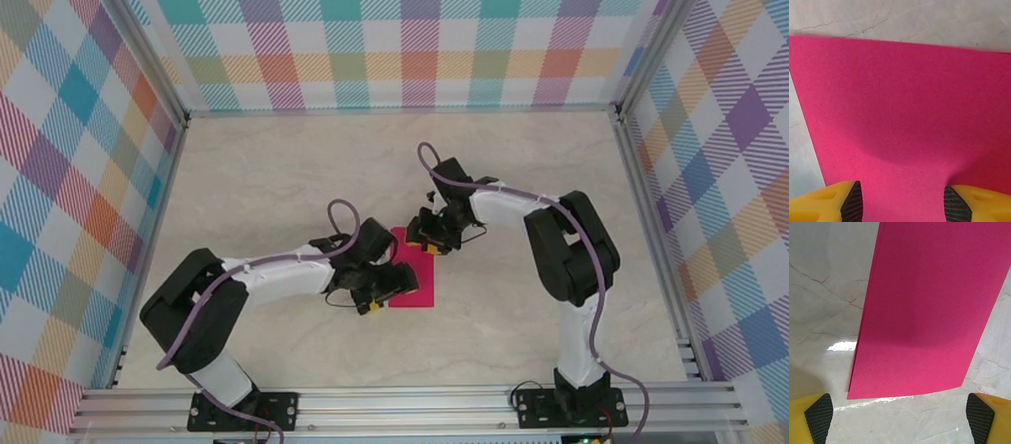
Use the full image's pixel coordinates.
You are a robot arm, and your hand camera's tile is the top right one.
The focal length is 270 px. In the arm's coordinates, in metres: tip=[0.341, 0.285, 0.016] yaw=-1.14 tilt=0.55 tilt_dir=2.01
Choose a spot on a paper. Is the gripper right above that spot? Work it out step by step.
Paper: pixel (918, 105)
Going straight down, the gripper lands at: (916, 180)
Gap right in the picture ≈ 0.002 m
Gap up in the picture ≈ 0.032 m
Picture right, in the arm's axes = (cos(yaw), sin(yaw)) = (cos(-1.14), sin(-1.14)) = (0.418, -0.909)
Picture up, in the arm's axes = (-sin(yaw), cos(yaw)) = (0.909, 0.418)
Move = gap right · picture right + gap up · picture up = 0.002 · (0.418, -0.909) + 0.032 · (0.909, 0.418) = (0.030, 0.012) m
Target = tip + move = (0.341, 0.285) + (0.030, 0.012) = (0.371, 0.297) m
Distance to move = √(0.030² + 0.012²) = 0.032 m
Lined up (within 0.02 m)? 0.032 ≥ 0.02, so no
